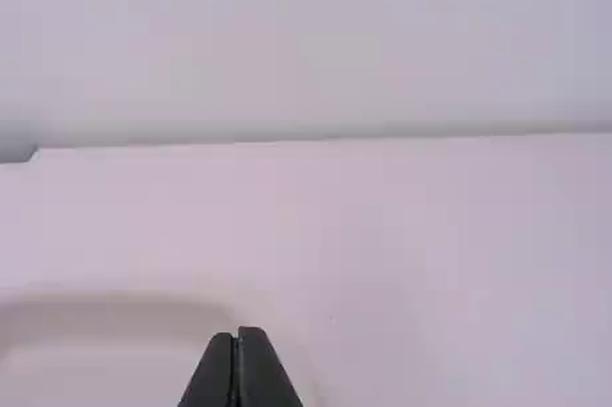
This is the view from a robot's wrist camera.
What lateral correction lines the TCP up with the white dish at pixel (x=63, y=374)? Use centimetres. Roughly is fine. From here, 11 centimetres left.
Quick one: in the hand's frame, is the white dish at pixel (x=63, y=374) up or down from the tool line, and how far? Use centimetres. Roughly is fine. Move 18 centimetres down.
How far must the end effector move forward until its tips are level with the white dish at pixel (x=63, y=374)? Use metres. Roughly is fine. About 0.16 metres, forward only.
